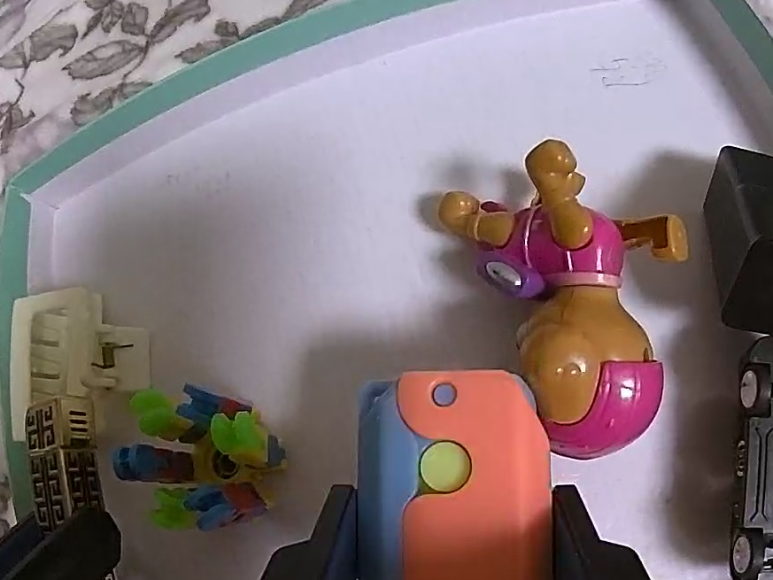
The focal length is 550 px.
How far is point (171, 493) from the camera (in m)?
0.121
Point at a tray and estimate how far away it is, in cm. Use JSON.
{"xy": [246, 213], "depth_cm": 17.3}
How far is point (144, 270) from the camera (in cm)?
17.5
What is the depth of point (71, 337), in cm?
14.9
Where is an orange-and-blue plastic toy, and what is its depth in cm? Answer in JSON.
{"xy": [452, 449], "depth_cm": 10.7}
